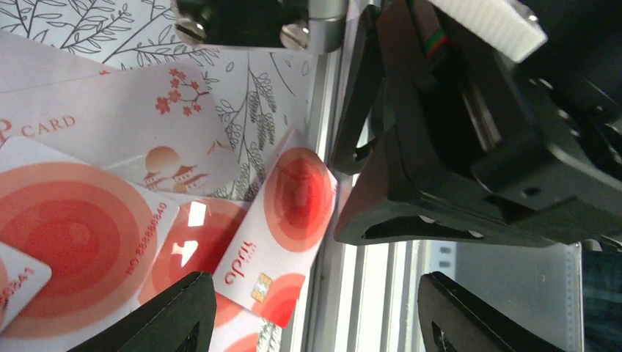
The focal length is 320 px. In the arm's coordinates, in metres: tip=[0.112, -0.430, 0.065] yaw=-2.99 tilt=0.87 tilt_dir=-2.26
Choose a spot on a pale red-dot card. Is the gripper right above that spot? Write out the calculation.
Pale red-dot card: pixel (83, 220)
Going straight down, the gripper lands at: (240, 267)
Error right in the image ≈ -0.054 m
Error up in the image ≈ 0.021 m
Image right, in the arm's axes = (cos(yaw), sin(yaw)) = (cos(-2.99), sin(-2.99)) = (-0.989, -0.151)
Image up, in the arm's axes = (-sin(yaw), cos(yaw)) = (0.151, -0.989)
Move = error right × image right + error up × image up = -0.054 × (-0.989, -0.151) + 0.021 × (0.151, -0.989) = (0.057, -0.013) m
Goal = tip + move = (0.112, -0.430) + (0.057, -0.013) = (0.169, -0.443) m
Distance to move = √(0.057² + (-0.013)²) = 0.058 m
Lined up (within 0.02 m)? 0.058 ≥ 0.02, so no
